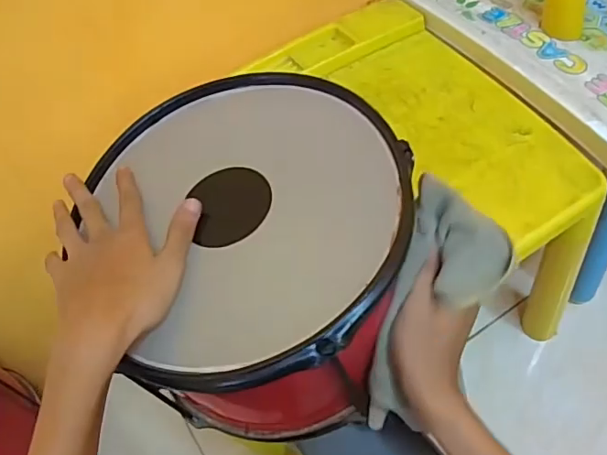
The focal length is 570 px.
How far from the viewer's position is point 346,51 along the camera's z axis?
0.74 m

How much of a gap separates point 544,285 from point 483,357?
175 mm

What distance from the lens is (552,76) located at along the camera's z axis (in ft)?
2.02

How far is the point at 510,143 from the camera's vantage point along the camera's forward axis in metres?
0.61

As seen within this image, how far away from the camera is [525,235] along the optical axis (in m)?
0.54

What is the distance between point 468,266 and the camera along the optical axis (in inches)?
15.09

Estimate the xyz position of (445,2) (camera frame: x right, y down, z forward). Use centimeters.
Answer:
(19.1, -32.8, 74.2)

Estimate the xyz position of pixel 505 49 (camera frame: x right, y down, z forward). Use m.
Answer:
(0.246, -0.233, 0.657)

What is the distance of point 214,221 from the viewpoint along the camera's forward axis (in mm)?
408

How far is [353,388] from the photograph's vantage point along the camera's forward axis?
0.43 m

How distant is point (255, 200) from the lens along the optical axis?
406mm

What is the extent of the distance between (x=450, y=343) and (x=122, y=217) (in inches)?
10.04

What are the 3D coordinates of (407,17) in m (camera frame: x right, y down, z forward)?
(0.139, -0.301, 0.750)

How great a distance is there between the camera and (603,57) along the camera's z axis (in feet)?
2.07
